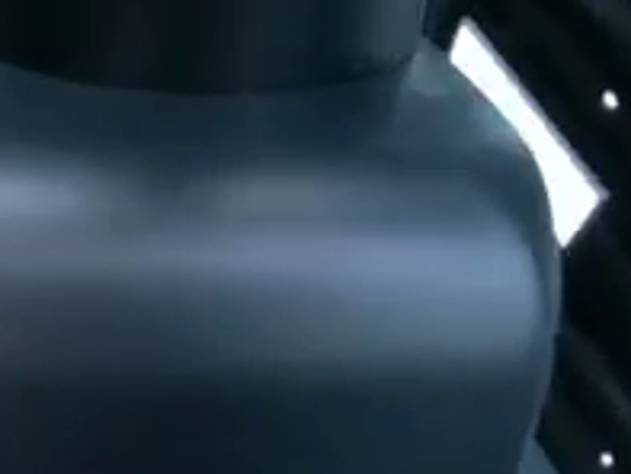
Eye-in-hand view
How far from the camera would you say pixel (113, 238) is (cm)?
5.5 cm, roughly.
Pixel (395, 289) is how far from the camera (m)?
About 0.058 m from the camera.
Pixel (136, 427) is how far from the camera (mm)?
Approximately 56 mm.
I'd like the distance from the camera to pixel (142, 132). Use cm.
5.8 cm.
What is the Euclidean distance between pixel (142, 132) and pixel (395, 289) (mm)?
It comes to 16 mm.
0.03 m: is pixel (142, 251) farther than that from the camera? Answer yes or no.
Yes
